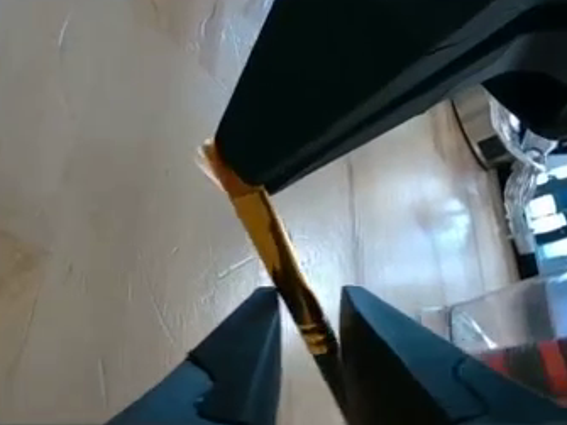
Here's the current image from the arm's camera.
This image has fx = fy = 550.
(1) Tell me how far into the scene pixel (88, 393) sits, measured from the camera. Answer in m.
Solution: 0.114 m.
(2) Where along the depth axis is pixel (523, 17), counting from the camera in m?
Solution: 0.098 m.
(3) Estimate the distance from the camera to pixel (393, 295). Answer in m.
Solution: 0.269 m.
